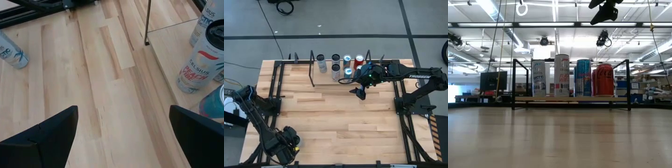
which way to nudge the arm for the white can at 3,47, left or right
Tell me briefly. Going by the photo, left.
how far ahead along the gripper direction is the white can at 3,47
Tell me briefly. Something like 12.2 inches.
